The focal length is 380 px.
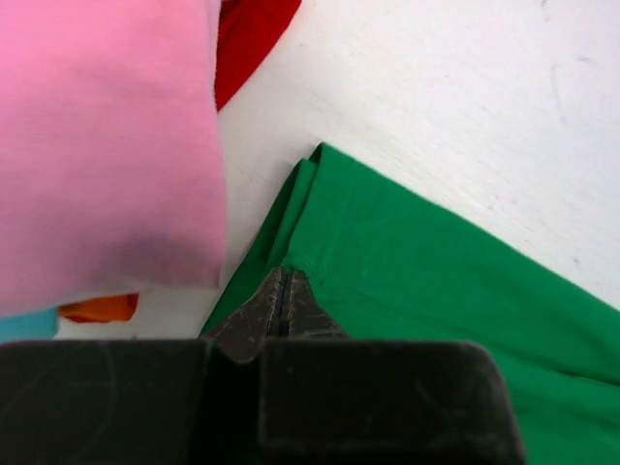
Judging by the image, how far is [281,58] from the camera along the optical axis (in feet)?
0.69

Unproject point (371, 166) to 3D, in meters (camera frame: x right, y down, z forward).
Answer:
(0.038, -0.039, 0.212)

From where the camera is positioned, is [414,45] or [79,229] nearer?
[79,229]

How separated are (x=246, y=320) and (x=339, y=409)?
0.06 m

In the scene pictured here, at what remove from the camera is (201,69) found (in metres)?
0.11

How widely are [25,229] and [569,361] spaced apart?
25.5 cm

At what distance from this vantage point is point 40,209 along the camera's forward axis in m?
0.10

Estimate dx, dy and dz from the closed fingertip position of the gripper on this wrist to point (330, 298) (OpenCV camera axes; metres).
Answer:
(0.020, 0.015, 0.044)

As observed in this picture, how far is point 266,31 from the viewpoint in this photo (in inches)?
7.93

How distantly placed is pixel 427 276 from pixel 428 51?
13.4 centimetres

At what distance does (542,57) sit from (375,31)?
0.11 meters

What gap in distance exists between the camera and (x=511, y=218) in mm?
222

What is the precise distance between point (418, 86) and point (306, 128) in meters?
0.07

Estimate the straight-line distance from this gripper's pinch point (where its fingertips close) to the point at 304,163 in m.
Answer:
0.07

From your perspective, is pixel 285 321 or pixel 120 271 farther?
pixel 120 271

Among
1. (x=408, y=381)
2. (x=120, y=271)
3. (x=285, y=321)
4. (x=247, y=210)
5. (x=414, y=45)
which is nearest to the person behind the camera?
(x=408, y=381)

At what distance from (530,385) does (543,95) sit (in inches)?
6.79

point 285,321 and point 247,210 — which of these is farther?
point 247,210

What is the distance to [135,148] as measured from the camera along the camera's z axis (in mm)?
106

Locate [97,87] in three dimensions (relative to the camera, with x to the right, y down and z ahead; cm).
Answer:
(-5.6, -4.0, 10.2)

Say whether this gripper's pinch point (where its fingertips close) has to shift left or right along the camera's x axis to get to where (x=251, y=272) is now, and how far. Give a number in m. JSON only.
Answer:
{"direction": "left", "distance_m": 0.021}

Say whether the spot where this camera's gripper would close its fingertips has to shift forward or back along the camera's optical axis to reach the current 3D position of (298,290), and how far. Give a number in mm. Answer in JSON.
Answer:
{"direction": "back", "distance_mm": 32}

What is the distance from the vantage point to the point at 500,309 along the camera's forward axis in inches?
8.07

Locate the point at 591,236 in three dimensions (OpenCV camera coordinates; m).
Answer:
(0.176, 0.000, 0.229)

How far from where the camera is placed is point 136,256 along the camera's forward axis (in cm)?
11.3

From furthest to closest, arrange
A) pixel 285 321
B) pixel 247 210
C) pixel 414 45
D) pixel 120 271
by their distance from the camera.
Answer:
1. pixel 414 45
2. pixel 247 210
3. pixel 120 271
4. pixel 285 321

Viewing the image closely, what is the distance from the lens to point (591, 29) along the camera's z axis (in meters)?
0.24
